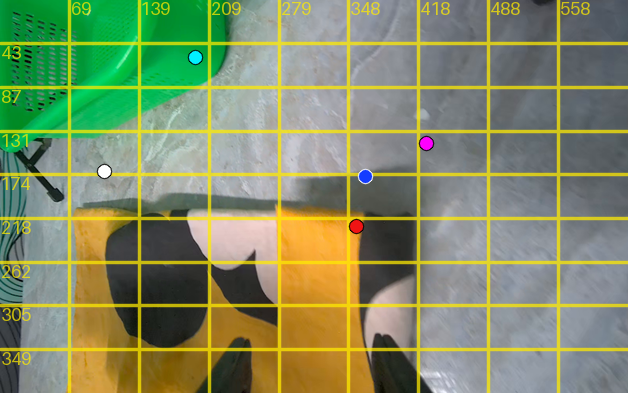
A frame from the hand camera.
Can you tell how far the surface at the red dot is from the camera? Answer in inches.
6.2

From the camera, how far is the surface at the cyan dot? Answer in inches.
9.0

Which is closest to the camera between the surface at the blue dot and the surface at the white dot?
surface at the blue dot

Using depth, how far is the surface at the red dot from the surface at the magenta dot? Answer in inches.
2.7

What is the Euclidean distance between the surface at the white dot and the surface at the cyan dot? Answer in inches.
10.6

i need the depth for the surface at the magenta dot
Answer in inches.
6.8

